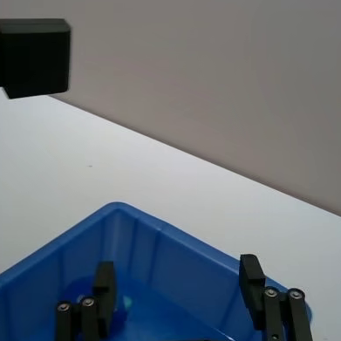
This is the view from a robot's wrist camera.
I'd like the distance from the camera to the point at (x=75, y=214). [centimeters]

Maybe 39.1 centimeters.

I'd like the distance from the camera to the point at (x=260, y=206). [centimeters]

Maybe 46.3 centimeters.

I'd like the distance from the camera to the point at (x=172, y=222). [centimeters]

Maybe 40.6 centimeters.

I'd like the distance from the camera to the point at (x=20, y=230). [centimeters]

Maybe 35.7 centimeters.

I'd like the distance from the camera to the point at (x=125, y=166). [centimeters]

Maybe 49.3 centimeters.

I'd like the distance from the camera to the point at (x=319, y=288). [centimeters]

Maybe 35.4 centimeters.

